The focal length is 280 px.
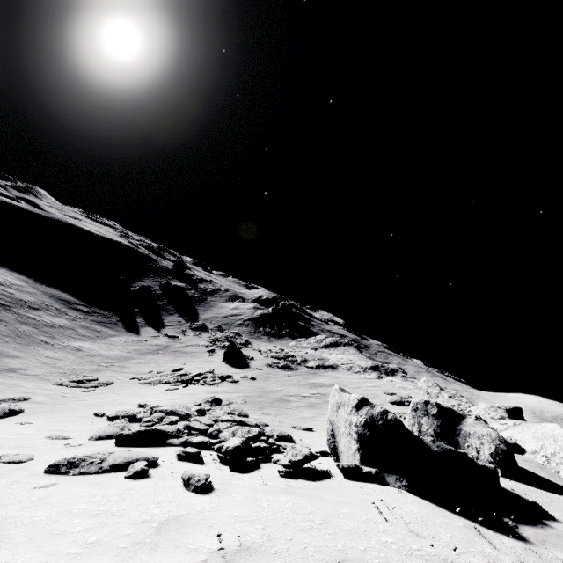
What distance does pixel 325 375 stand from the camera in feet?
88.5

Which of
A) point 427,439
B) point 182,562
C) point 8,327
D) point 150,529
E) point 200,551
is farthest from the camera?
point 8,327

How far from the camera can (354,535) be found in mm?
3732

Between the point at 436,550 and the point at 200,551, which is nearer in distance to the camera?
the point at 200,551

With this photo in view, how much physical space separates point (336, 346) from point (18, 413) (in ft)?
110

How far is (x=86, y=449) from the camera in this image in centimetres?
783

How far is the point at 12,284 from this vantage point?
118 feet

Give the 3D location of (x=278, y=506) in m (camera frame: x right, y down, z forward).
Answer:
(-0.05, 3.59, 4.50)

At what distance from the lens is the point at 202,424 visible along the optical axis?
1039 centimetres

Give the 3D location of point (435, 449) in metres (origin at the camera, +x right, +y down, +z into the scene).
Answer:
(3.38, 3.70, 6.21)

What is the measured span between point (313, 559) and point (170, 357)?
3109 centimetres

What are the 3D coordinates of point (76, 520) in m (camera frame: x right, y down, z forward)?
(-2.80, 3.26, 3.85)

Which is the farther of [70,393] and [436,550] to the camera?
[70,393]

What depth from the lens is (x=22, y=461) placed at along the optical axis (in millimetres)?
6461

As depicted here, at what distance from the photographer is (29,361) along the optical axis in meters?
22.3

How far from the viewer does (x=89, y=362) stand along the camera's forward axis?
25.4 meters

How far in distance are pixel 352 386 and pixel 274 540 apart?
21397 mm

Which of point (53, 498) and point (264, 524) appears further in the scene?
point (53, 498)

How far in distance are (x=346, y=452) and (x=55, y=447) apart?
809 cm

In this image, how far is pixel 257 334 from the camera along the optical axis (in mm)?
42906

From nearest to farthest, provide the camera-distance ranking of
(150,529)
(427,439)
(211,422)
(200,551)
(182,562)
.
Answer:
(182,562), (200,551), (150,529), (427,439), (211,422)

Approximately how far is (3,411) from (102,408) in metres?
3.94

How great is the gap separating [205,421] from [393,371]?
23.2 meters
